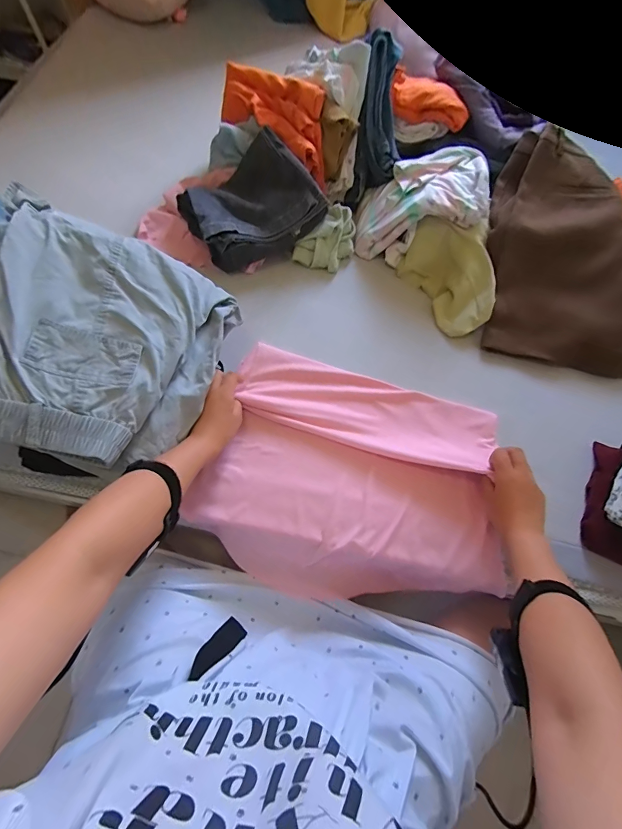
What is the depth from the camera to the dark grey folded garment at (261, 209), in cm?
70.0
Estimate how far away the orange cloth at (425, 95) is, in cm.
71.4
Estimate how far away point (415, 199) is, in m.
0.655
